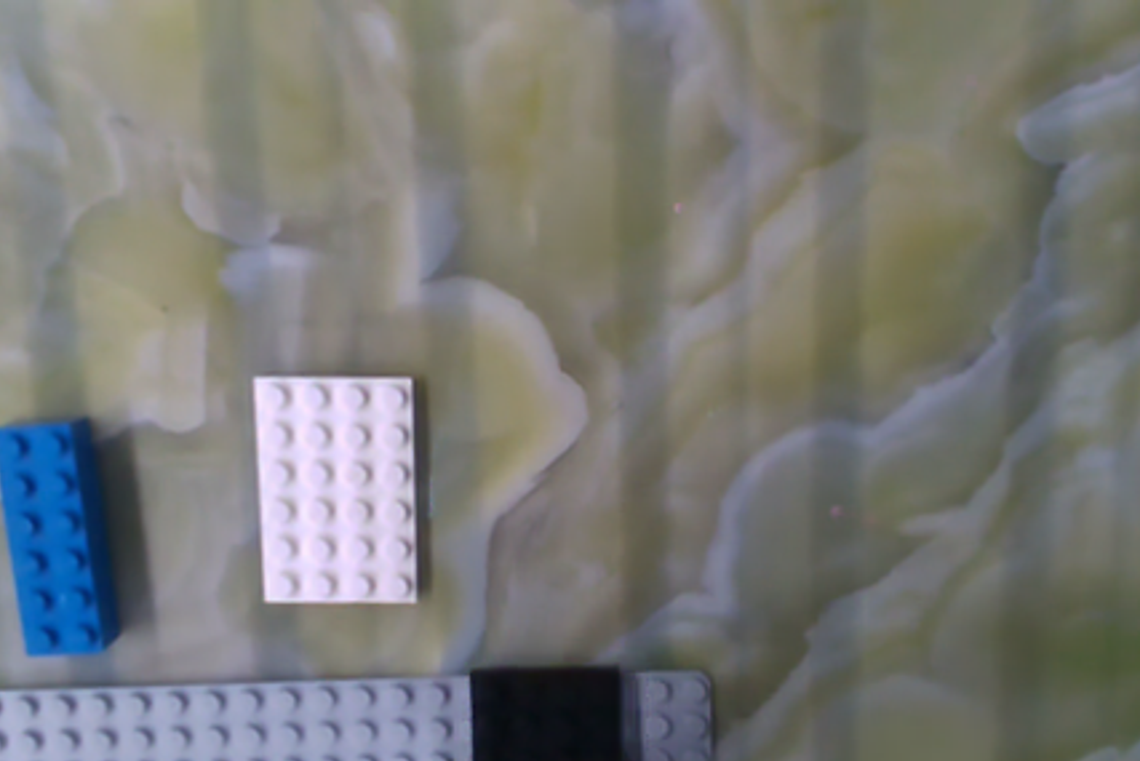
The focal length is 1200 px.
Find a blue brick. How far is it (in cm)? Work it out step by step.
Position in the image: (46, 457)
Endpoints: (40, 424), (76, 653)
Apparent size = √((76 - 40)² + (653 - 424)²) = 232 px
Actual size ≈ 4.7 cm
Depth = focal length × actual size / apparent size = 1200 × 4.7 / 232 = 24.3 cm
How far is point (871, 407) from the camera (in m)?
0.25
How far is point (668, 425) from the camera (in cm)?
24.9
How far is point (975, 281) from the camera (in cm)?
24.3
